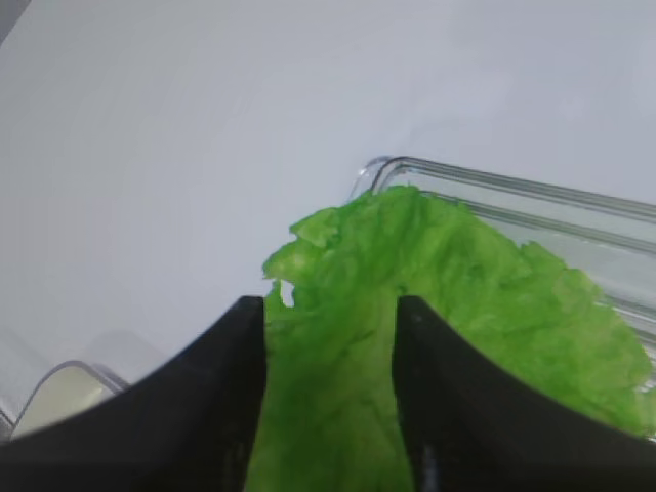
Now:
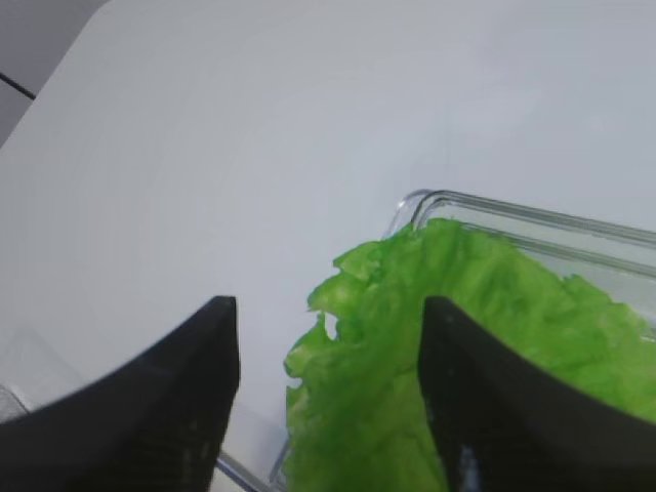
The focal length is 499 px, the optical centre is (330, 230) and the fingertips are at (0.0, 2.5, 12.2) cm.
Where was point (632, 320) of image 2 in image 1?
[587, 286]
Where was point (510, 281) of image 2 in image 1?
[467, 247]
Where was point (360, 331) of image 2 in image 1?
[316, 298]
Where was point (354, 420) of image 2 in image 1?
[308, 389]
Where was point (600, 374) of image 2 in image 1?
[553, 338]
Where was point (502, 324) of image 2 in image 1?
[459, 289]
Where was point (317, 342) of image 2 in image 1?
[272, 310]
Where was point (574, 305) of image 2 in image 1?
[530, 272]
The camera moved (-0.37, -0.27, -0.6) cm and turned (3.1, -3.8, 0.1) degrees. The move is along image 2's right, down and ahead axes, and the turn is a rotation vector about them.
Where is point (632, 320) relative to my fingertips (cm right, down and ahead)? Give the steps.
Match in image 1: (587, 286)
Lens distortion: small
Corrected for the turn = (587, 286) rotated by (-3.1, 3.8, -0.1) degrees = (633, 316)
Disparity in y = 316 − 320 = -4 px, too small to triangulate
Estimated depth ≈ 16.2 cm
Right of the camera = (x − centre x) × depth / focal length = (632 − 330) × 16.2 / 499 = 9.8 cm
Down from the camera = (y − centre y) × depth / focal length = (320 − 230) × 16.2 / 499 = 2.9 cm
From the fingertips = (right, down, depth) − fingertips = (9.8, 2.9, 16.2) − (0.0, 2.5, 12.2) = (9.8, 0.4, 4.0) cm
Would the fingertips close on that exact spot? no
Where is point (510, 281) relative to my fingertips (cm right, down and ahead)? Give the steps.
Match in image 1: (467, 247)
Lens distortion: small
Corrected for the turn = (467, 247) rotated by (-3.1, 3.8, -0.1) degrees = (504, 274)
Disparity in y = 274 − 281 = -7 px, too small to triangulate
Estimated depth ≈ 17.3 cm
Right of the camera = (x − centre x) × depth / focal length = (510 − 330) × 17.3 / 499 = 6.2 cm
Down from the camera = (y − centre y) × depth / focal length = (281 − 230) × 17.3 / 499 = 1.8 cm
From the fingertips = (right, down, depth) − fingertips = (6.2, 1.8, 17.3) − (0.0, 2.5, 12.2) = (6.2, -0.7, 5.1) cm
Would the fingertips close on that exact spot? no
